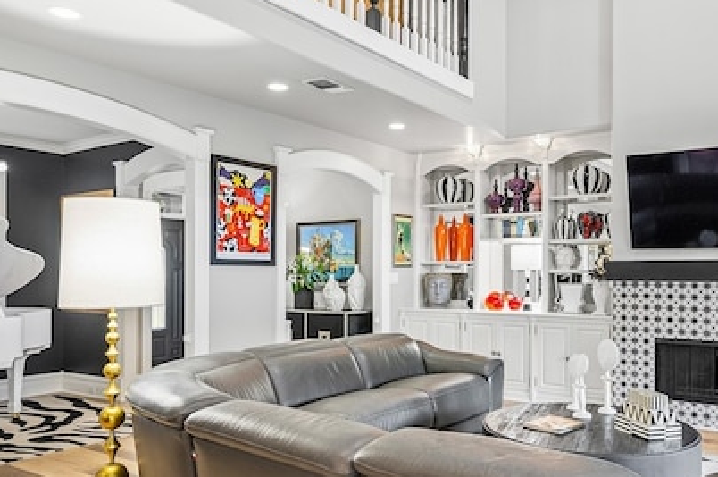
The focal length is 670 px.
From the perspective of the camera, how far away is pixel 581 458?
5.33 ft

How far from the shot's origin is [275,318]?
5.65 m

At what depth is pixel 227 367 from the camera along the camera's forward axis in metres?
3.56

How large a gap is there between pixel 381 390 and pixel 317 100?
225cm

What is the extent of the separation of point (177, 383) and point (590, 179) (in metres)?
4.67

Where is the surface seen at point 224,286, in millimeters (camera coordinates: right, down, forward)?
(-1006, 366, 5214)

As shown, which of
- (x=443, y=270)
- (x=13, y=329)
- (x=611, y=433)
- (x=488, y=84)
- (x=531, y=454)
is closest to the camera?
(x=531, y=454)

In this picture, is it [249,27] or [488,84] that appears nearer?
[249,27]

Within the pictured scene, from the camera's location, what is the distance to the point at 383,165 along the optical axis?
273 inches

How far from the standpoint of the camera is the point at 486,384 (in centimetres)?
448

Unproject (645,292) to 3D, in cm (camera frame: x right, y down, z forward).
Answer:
(238, 44, 536)

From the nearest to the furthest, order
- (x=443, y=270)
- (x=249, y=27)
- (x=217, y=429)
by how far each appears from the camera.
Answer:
(x=217, y=429) < (x=249, y=27) < (x=443, y=270)

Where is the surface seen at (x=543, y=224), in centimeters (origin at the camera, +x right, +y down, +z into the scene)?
(179, -14, 637)

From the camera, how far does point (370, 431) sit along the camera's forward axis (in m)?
2.03

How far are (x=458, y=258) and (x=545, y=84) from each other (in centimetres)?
199

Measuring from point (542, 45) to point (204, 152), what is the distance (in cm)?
321

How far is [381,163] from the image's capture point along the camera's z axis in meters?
6.92

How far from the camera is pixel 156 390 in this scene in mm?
2691

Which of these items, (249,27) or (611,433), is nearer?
(611,433)

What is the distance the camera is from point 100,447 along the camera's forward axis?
4.82 m

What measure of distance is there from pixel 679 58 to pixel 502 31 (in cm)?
172

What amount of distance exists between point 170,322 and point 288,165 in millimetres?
2657

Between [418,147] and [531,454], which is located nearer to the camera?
[531,454]
